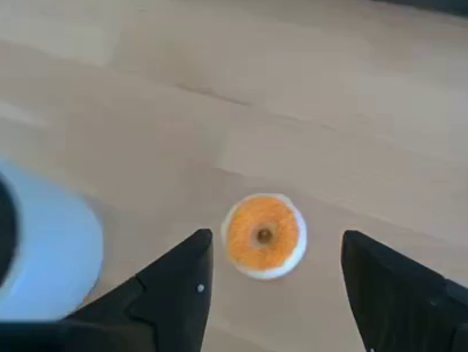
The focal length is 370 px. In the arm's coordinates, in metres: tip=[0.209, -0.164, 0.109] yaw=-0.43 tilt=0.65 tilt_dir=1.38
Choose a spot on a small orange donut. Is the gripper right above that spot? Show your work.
Small orange donut: pixel (264, 234)
Going straight down, the gripper lands at: (301, 272)
Offset right in the image ≈ -0.020 m
Offset up in the image ≈ 0.022 m
Image right, in the arm's axes = (cos(yaw), sin(yaw)) = (cos(-0.43), sin(-0.43)) = (0.909, -0.417)
Image up, in the arm's axes = (-sin(yaw), cos(yaw)) = (0.417, 0.909)
Move = offset right * image right + offset up * image up = -0.020 * (0.909, -0.417) + 0.022 * (0.417, 0.909) = (-0.009, 0.028) m
New position = tip + move = (0.209, -0.164) + (-0.009, 0.028) = (0.200, -0.136) m
Length of the move = sqrt((-0.009)^2 + 0.028^2) = 0.029 m
Lined up (within 0.02 m)? 0.029 >= 0.02, so no
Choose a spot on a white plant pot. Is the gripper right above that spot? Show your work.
White plant pot: pixel (19, 254)
Going straight down, the gripper lands at: (301, 272)
Offset right in the image ≈ -0.123 m
Offset up in the image ≈ 0.005 m
Image right, in the arm's axes = (cos(yaw), sin(yaw)) = (cos(-0.43), sin(-0.43)) = (0.909, -0.417)
Image up, in the arm's axes = (-sin(yaw), cos(yaw)) = (0.417, 0.909)
Move = offset right * image right + offset up * image up = -0.123 * (0.909, -0.417) + 0.005 * (0.417, 0.909) = (-0.110, 0.056) m
New position = tip + move = (0.209, -0.164) + (-0.110, 0.056) = (0.099, -0.108) m
Length of the move = sqrt((-0.110)^2 + 0.056^2) = 0.123 m
Lined up (within 0.02 m)? 0.123 >= 0.02, so no
